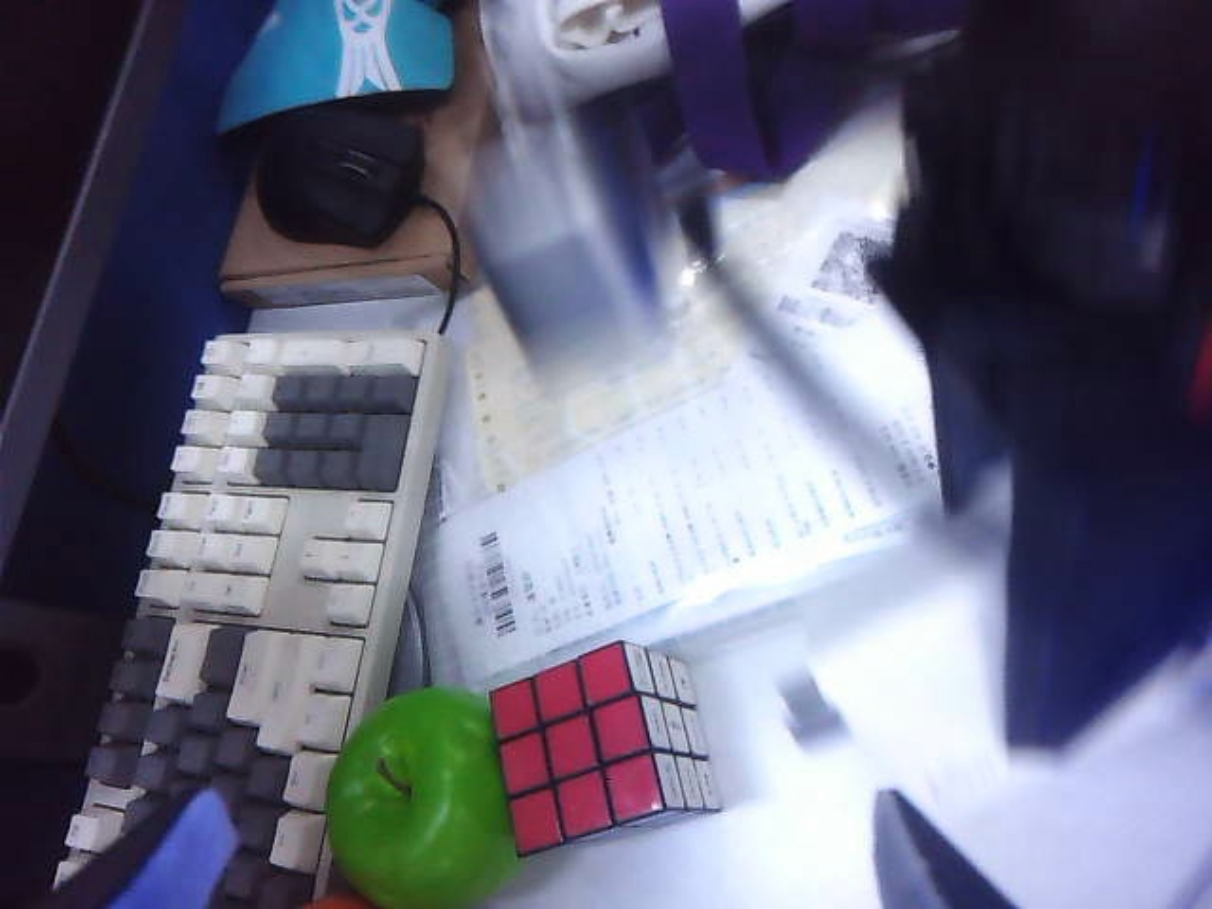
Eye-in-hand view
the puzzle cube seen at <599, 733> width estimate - 3.0 inches
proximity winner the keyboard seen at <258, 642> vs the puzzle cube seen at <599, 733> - the puzzle cube
